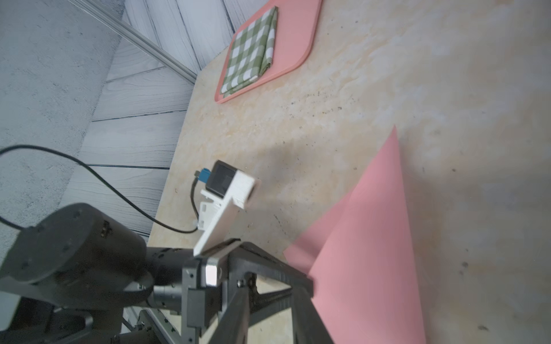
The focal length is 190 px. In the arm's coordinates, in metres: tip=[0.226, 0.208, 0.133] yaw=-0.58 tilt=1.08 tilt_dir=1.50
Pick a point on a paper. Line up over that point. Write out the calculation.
Paper: at (372, 238)
Spot straight below the gripper: (355, 285)
Gap right in the picture ≈ 0.019 m
Gap up in the picture ≈ 0.034 m
Picture right, in the arm's axes = (cos(yaw), sin(yaw)) = (cos(-0.58), sin(-0.58)) = (0.836, -0.548)
Picture up, in the arm's axes = (-sin(yaw), cos(yaw)) = (0.548, 0.836)
Move = gap right × picture right + gap up × picture up = 0.019 × (0.836, -0.548) + 0.034 × (0.548, 0.836) = (0.035, 0.018) m
New position = tip + move = (0.226, 0.208) + (0.035, 0.018) = (0.261, 0.226) m
Distance to move = √(0.035² + 0.018²) = 0.039 m
Lined up before moving (within 0.02 m)? 0.039 ≥ 0.02, so no
